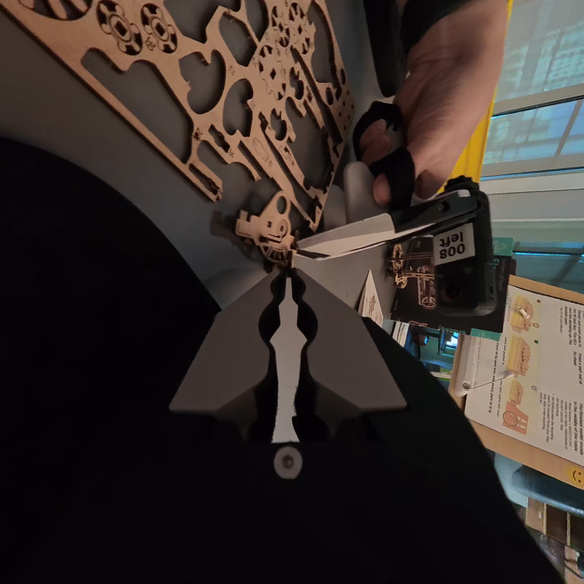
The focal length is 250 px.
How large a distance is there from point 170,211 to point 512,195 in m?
3.959

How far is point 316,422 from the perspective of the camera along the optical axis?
21.8 cm

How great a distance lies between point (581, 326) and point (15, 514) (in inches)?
28.30

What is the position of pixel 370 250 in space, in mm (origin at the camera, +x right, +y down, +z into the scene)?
(106, -55, 329)

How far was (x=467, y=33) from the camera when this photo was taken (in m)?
0.157

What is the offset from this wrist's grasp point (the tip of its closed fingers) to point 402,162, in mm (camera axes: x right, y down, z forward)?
(75, -73, 10)

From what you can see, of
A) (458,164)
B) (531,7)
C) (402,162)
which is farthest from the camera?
(531,7)

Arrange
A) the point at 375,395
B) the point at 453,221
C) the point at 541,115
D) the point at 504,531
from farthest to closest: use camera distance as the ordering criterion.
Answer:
the point at 541,115, the point at 453,221, the point at 375,395, the point at 504,531

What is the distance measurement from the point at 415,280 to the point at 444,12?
0.396m

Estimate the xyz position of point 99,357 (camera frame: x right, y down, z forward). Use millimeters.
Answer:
(-58, 20, 74)

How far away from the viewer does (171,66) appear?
9.3 cm

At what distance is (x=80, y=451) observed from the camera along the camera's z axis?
0.240ft

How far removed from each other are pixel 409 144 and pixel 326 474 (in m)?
0.202

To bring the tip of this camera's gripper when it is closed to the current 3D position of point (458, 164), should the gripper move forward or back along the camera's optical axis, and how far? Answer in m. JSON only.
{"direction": "forward", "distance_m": 0.354}

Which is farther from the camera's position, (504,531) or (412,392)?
(412,392)

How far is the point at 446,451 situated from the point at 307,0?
23.4 centimetres

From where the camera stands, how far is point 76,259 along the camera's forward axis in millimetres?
66

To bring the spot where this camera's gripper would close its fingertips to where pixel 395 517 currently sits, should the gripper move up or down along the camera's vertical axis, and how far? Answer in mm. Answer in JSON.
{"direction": "down", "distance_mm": 53}

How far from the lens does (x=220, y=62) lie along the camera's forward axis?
0.112 meters

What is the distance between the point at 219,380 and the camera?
0.235 ft

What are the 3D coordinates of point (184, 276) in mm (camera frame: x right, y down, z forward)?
(-42, -6, 95)

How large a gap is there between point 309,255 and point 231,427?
13.7cm

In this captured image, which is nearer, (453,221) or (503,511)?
(503,511)

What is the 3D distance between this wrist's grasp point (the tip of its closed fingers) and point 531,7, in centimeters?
314.1

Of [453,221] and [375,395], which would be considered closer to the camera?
[375,395]

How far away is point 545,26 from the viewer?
1829 millimetres

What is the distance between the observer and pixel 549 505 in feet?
11.092
